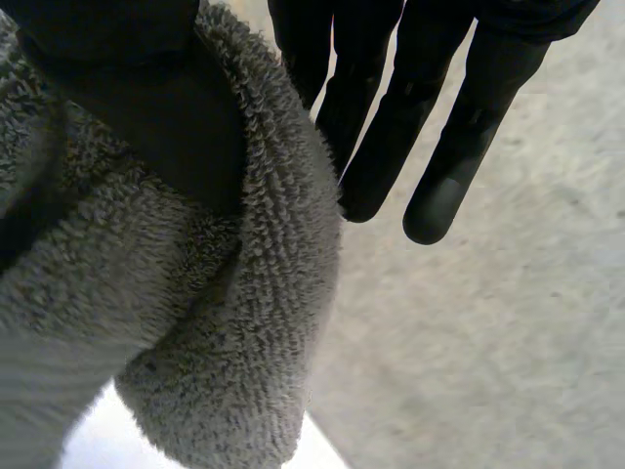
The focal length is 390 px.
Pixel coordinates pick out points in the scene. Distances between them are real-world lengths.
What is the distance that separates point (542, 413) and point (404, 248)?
0.323 m

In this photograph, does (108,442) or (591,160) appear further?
(591,160)

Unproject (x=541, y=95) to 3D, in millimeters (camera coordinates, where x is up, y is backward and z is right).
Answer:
(218, -610, 372)

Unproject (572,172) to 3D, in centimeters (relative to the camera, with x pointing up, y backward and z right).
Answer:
(9.1, -59.0, 40.8)

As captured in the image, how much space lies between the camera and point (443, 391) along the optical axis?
623 millimetres

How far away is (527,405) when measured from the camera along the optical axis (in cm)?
58.5

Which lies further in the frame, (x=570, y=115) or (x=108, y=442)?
(x=570, y=115)

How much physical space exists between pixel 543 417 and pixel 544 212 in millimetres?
313

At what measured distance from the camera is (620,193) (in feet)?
1.866

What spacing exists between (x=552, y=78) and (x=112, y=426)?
2.500ft

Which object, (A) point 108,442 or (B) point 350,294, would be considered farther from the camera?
(B) point 350,294

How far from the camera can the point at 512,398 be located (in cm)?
59.2

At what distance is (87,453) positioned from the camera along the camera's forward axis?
339 mm

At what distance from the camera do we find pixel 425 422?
24.72 inches

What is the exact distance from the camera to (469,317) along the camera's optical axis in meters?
0.619

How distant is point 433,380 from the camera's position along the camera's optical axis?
0.629m

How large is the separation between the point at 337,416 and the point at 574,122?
2.031 ft

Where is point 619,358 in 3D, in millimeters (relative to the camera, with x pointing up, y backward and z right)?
(-185, -555, 452)

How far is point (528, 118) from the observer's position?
2.013ft

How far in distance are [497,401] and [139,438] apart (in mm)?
517

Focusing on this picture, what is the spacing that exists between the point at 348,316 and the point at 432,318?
142 millimetres
